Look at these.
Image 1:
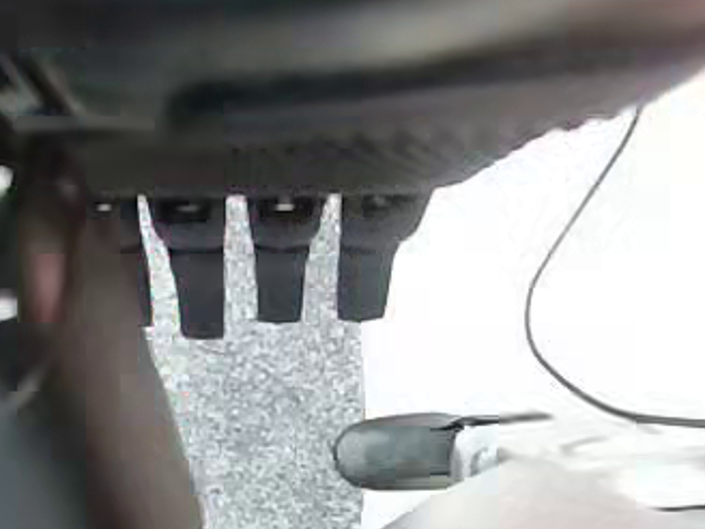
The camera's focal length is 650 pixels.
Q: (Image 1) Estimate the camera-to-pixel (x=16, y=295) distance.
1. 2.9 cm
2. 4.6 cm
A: 2.
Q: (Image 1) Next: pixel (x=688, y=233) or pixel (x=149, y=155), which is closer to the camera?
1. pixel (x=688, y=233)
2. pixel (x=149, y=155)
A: 2.
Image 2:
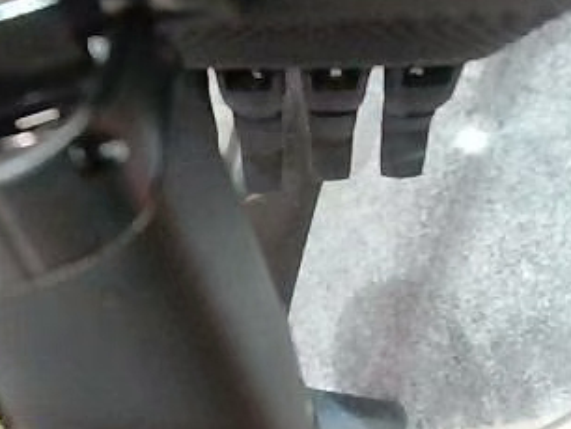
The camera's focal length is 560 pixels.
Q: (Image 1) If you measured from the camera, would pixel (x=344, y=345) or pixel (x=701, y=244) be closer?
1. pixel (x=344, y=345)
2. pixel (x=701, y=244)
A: 2.
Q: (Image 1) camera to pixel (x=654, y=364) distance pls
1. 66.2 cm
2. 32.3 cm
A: 1.
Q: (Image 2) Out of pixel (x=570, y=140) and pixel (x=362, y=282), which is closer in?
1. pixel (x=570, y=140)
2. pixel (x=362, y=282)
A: 1.
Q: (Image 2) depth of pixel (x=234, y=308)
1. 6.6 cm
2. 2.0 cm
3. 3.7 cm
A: 1.
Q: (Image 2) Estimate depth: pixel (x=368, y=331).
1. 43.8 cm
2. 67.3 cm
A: 2.
